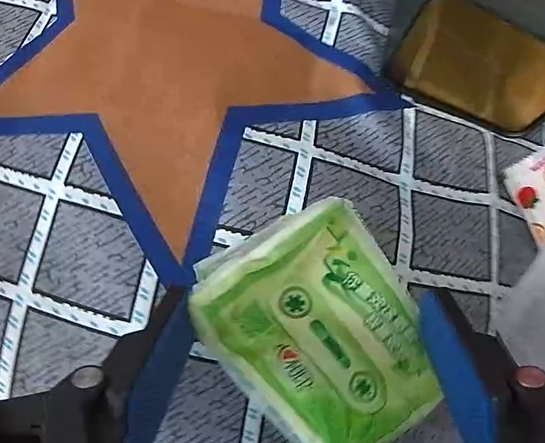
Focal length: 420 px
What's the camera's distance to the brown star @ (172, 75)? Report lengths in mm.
Its depth is about 154 millimetres.
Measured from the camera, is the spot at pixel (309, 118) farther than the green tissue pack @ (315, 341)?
yes
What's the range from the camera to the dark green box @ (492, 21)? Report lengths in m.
Somewhere near 0.121 metres.
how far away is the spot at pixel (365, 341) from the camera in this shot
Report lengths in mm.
Roughly 108 millimetres.
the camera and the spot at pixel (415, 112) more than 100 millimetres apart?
yes
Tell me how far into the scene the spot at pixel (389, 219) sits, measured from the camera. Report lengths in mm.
About 152 millimetres from the camera.
